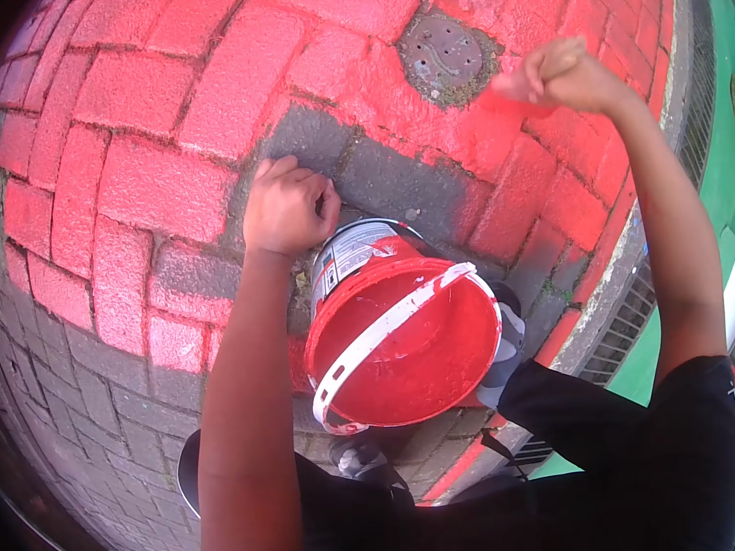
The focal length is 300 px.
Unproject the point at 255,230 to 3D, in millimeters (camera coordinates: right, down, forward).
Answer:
(-124, -49, 316)

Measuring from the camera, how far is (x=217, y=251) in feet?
1.135

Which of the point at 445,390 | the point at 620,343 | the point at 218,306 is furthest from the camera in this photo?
the point at 620,343

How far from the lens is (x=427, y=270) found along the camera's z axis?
22.4cm

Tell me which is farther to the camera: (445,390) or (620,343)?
(620,343)

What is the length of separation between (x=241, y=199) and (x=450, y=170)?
0.889ft

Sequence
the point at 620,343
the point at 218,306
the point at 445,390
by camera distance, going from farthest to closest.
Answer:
the point at 620,343 > the point at 218,306 > the point at 445,390

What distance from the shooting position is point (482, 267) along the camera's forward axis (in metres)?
0.450

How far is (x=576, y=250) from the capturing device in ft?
1.607

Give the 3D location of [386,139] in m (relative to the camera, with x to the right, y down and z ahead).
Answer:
(0.019, -0.165, 0.341)

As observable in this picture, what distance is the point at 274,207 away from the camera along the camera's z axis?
29.8 centimetres

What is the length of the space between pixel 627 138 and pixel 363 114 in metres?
0.293

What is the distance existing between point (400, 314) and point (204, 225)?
10.85 inches

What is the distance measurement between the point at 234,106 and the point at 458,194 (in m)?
0.313

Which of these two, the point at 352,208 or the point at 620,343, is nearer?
the point at 352,208

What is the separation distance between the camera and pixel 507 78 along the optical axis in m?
0.272

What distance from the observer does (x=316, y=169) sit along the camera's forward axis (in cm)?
34.2

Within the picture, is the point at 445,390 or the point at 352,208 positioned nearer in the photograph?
the point at 445,390

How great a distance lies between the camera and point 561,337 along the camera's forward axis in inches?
22.92

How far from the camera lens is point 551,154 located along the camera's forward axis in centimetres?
39.4

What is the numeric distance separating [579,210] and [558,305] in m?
0.206

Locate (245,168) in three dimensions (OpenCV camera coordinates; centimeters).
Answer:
(-14.8, -12.5, 32.1)

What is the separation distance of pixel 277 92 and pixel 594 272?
682 mm
